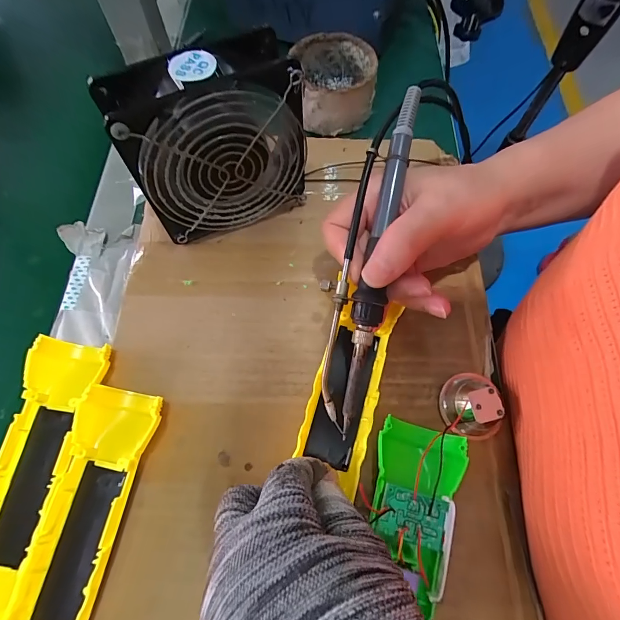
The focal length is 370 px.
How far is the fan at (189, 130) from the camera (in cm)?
27.1
